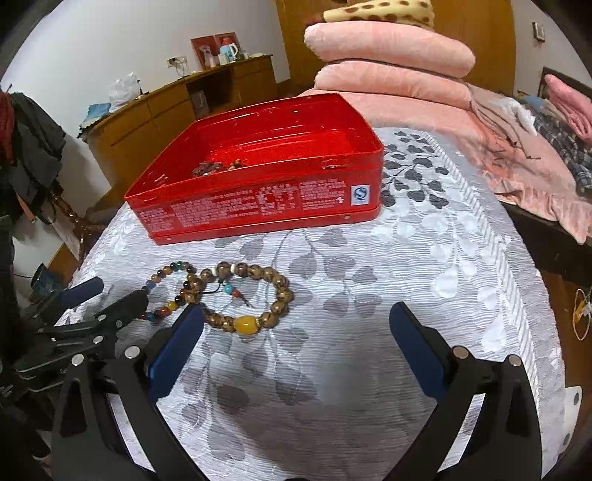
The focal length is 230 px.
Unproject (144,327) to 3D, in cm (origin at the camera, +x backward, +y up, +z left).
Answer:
(-15.4, -7.3, 13.2)

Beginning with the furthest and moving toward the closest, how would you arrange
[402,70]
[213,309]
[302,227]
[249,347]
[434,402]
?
[402,70] > [302,227] > [213,309] > [249,347] > [434,402]

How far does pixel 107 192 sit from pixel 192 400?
2008 mm

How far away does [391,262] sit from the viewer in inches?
6.48

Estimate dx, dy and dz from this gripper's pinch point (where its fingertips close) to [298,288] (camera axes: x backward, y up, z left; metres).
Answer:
(-0.035, 0.003, 0.000)

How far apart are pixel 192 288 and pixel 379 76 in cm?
86.7

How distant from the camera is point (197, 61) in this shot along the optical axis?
1.635 metres

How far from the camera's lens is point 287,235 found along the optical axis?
200mm

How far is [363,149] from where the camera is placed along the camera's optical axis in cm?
22.4

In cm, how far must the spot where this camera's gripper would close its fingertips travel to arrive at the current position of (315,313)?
2.4

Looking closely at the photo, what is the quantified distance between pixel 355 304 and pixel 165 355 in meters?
0.121

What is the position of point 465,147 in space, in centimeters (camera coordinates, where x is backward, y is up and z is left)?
(-49.5, 28.3, -50.1)

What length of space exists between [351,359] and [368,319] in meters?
0.029

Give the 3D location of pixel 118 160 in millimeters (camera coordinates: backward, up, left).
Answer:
(-1056, 531, 1146)

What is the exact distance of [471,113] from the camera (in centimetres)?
53.8

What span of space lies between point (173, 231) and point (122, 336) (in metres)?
0.118

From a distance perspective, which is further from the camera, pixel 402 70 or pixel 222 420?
pixel 402 70

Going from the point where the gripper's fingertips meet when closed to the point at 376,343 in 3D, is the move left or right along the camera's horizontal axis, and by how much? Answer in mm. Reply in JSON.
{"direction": "right", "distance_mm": 49}

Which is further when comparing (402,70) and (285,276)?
(402,70)

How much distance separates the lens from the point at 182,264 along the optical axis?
18.8cm

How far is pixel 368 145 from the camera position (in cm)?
19.8

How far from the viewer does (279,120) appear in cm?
33.1

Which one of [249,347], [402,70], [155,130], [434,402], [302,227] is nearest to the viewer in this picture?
[434,402]

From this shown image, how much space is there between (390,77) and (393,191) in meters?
0.700

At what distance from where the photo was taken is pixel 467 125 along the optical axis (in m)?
0.492

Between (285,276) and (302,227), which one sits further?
(302,227)

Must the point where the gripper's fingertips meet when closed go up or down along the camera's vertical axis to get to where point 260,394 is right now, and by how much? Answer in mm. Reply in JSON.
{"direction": "down", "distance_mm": 56}
